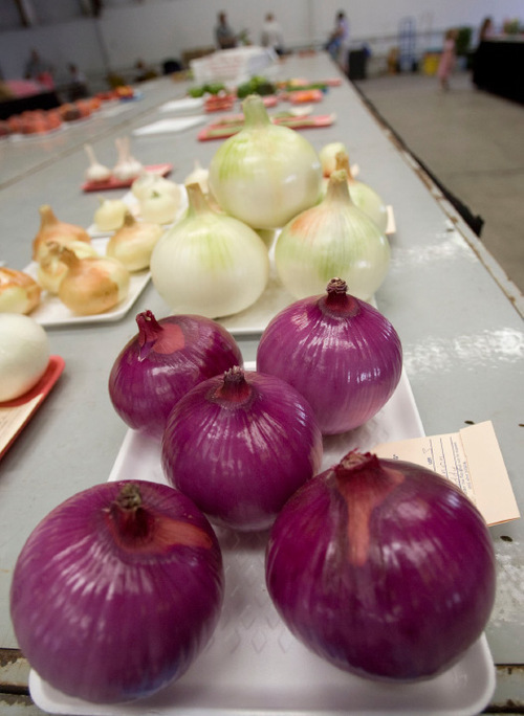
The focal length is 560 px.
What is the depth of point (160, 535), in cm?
27.0
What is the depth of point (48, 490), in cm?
42.3
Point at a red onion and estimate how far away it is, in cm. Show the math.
Pixel: (381, 569)
Edge pixels: (287, 502), (478, 636)
Span in pixels = sqrt((478 - 287)^2 + (636 - 502)^2) = 233 px
True span: about 10.7 cm
Depth = focal length * true span / span in pixels = 560 * 10.7 / 233 = 25.7 cm
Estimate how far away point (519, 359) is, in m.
0.48
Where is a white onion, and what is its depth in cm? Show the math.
Pixel: (264, 171)
Edge pixels: (248, 96), (277, 227)
Span in pixels = sqrt((277 - 248)^2 + (227 - 96)^2) = 134 px
True span: about 12.5 cm
Depth = focal length * true span / span in pixels = 560 * 12.5 / 134 = 52.2 cm
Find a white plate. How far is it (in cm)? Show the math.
Pixel: (67, 316)
Edge pixels: (30, 313), (150, 277)
Span in pixels = sqrt((150 - 30)^2 + (313 - 277)^2) = 125 px
True span: about 13.9 cm
Depth = focal length * true span / span in pixels = 560 * 13.9 / 125 = 62.3 cm
